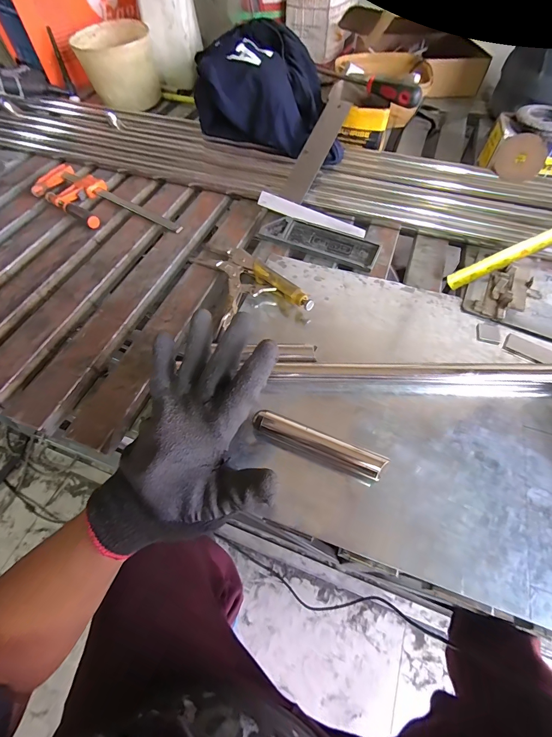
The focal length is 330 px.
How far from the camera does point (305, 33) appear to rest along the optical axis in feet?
2.543

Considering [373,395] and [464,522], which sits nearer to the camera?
[464,522]

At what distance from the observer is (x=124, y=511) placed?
26.7 centimetres

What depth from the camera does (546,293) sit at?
447mm

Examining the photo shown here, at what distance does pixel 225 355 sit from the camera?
0.911 feet

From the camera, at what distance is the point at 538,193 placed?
0.531 m

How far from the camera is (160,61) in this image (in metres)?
0.744

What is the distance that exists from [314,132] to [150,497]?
1.951 feet

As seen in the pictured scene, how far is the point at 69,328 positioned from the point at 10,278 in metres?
0.149

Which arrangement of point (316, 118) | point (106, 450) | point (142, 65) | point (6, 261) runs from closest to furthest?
point (106, 450)
point (6, 261)
point (316, 118)
point (142, 65)

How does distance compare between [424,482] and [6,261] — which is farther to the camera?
[6,261]

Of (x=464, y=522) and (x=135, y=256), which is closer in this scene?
(x=464, y=522)

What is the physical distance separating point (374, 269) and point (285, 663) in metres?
1.038

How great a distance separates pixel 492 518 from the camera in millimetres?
297

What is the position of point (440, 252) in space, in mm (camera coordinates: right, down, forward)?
(248, -175, 491)

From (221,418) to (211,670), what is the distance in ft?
1.519

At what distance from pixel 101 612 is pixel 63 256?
559mm

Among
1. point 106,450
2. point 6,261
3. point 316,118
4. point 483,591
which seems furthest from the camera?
point 316,118

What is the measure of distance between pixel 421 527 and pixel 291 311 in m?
0.284

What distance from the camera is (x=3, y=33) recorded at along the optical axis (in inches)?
29.08

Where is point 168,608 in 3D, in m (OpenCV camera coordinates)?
(-0.173, 0.385, 0.522)

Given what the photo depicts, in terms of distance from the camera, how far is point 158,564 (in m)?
0.549

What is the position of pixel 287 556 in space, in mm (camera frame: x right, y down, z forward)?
(37, 590, 1020)
